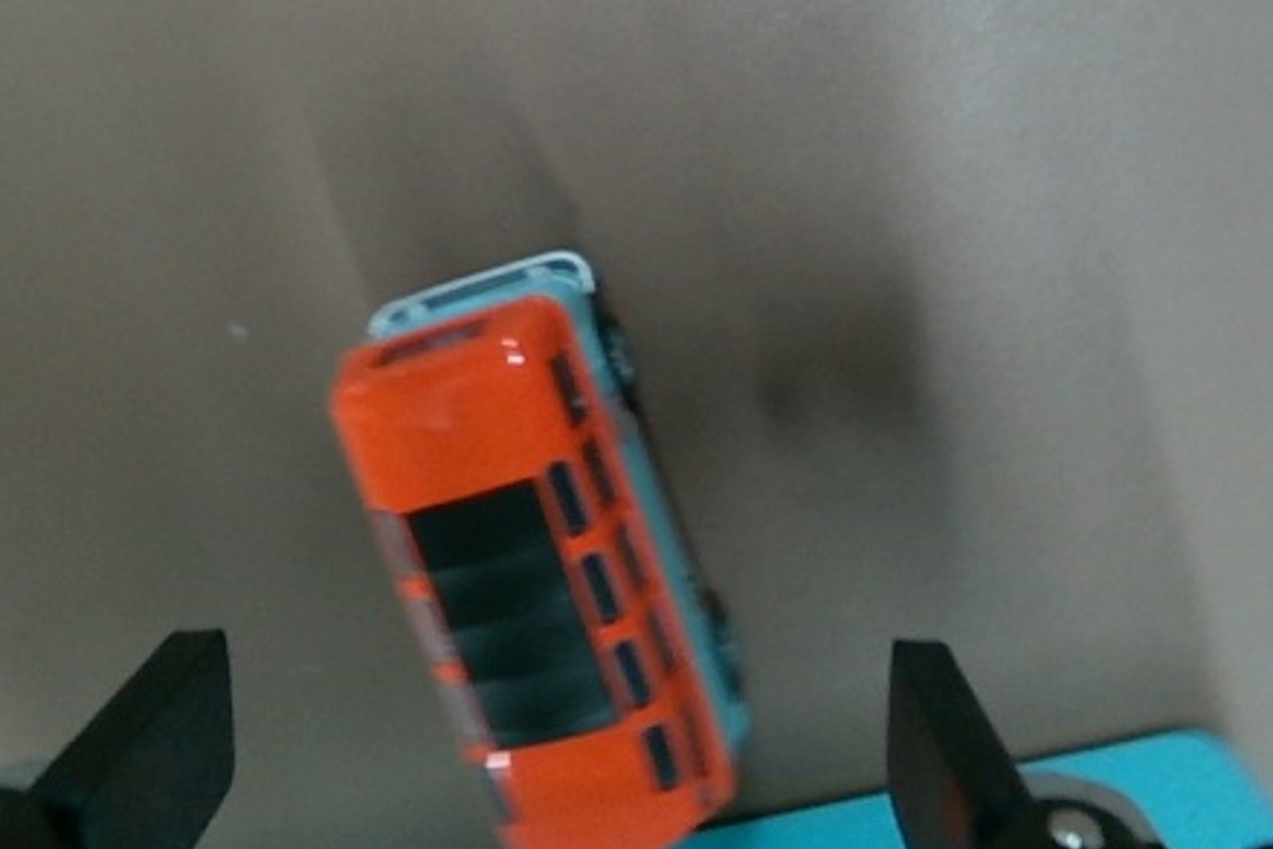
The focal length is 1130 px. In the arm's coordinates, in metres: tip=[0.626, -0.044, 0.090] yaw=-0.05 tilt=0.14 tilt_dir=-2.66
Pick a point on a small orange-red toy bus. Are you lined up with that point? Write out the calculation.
Small orange-red toy bus: pixel (564, 615)
Where the gripper would land: (605, 561)
Error right in the image ~ -0.007 m
Error up in the image ~ -0.010 m
Image right, in the arm's axes = (cos(yaw), sin(yaw)) = (cos(-0.05), sin(-0.05)) = (0.999, -0.050)
Image up, in the arm's axes = (-sin(yaw), cos(yaw)) = (0.050, 0.999)
Move = error right * image right + error up * image up = -0.007 * (0.999, -0.050) + (-0.010) * (0.050, 0.999) = (-0.007, -0.010) m
Goal = tip + move = (0.626, -0.044) + (-0.007, -0.010) = (0.619, -0.054) m
Length of the move = sqrt((-0.007)**2 + (-0.010)**2) = 0.012 m
Lined up (within 0.02 m)? 0.012 < 0.02, so yes
